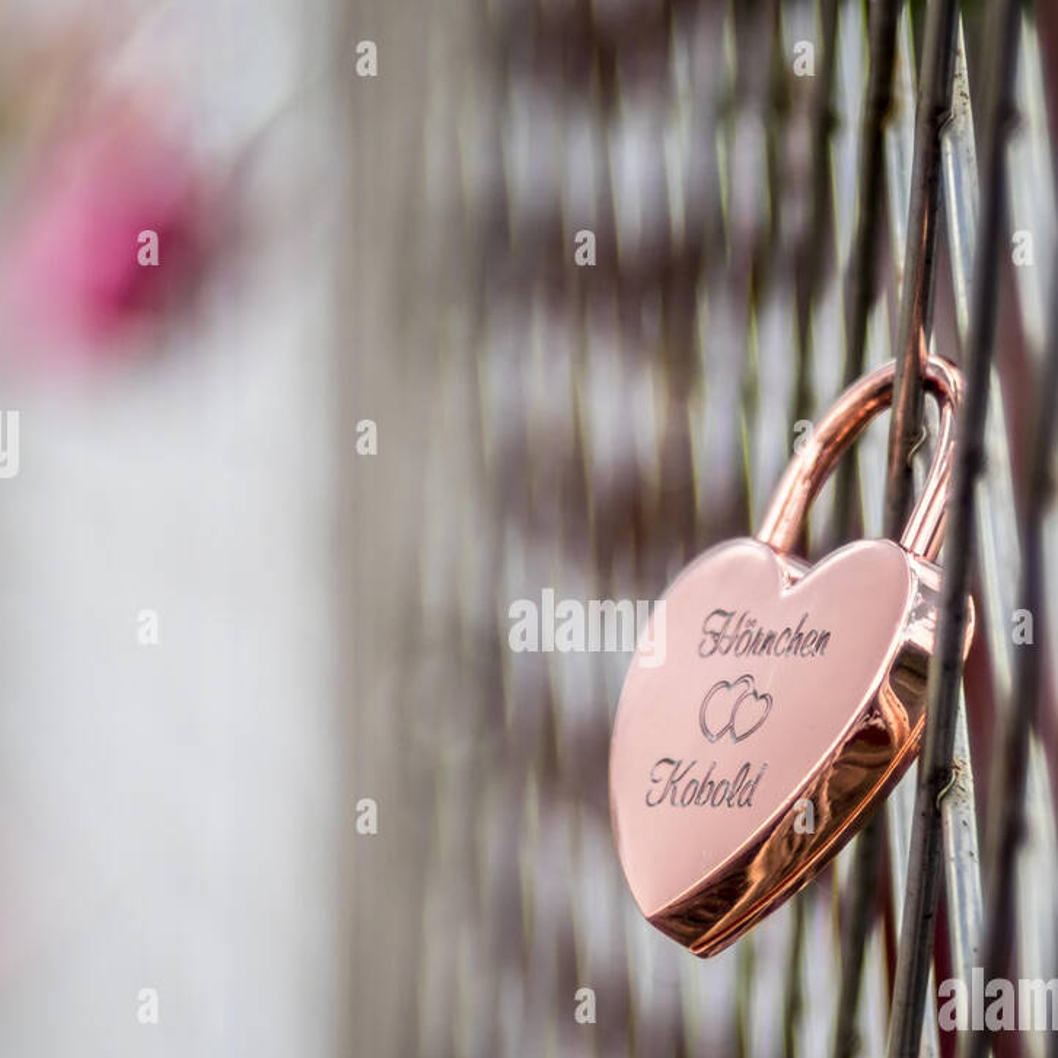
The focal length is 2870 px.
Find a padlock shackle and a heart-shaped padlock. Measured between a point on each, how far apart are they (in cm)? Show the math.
Padlock shackle: at (841, 440), depth ≈ 29.3 cm
Heart-shaped padlock: at (778, 697), depth ≈ 27.5 cm
Offset across the image ≈ 2.7 cm
Depth offset = 29.3 − 27.5 = 1.8 cm
Total distance = √(offset across the image² + depth offset²) = √(2.7² + 1.8²) = 3.2 cm
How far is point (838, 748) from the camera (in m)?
0.268
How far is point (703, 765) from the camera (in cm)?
28.2
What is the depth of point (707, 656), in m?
0.287
